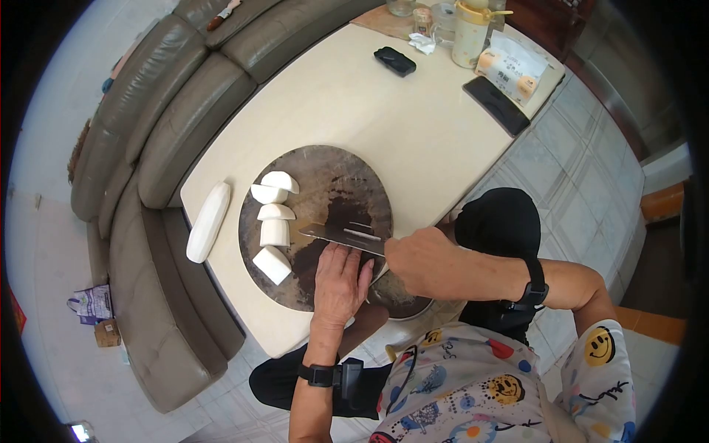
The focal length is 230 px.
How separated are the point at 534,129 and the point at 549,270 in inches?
39.24

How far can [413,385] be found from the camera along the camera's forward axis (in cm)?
30.0

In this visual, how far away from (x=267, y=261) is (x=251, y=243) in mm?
87

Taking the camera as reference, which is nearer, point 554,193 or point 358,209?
point 358,209

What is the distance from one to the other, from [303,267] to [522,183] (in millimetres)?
917

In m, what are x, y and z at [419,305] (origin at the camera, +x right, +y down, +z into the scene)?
(0.259, 0.278, 0.825)

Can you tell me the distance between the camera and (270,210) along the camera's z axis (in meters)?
0.368

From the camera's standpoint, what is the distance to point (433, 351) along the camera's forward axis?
0.353 metres

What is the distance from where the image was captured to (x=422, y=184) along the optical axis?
1.309ft

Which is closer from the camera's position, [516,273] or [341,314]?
[516,273]

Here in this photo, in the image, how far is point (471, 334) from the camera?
1.104ft

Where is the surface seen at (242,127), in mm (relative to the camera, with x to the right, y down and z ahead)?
(-303, -292, 522)

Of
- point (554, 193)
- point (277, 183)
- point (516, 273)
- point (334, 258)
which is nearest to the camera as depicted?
point (516, 273)

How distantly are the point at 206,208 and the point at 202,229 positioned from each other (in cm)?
5.2

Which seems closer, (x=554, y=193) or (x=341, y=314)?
(x=341, y=314)

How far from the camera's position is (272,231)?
1.283ft

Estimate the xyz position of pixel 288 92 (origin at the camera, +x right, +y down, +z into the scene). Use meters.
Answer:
(-0.171, -0.373, 0.499)

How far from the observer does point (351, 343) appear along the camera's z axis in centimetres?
59.2

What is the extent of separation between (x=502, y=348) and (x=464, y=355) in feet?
0.238

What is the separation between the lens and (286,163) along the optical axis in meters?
0.425

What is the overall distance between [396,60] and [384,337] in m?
0.921

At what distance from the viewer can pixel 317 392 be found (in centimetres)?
28.1

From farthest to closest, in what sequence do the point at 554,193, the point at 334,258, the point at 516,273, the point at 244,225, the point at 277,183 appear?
the point at 554,193
the point at 244,225
the point at 277,183
the point at 334,258
the point at 516,273
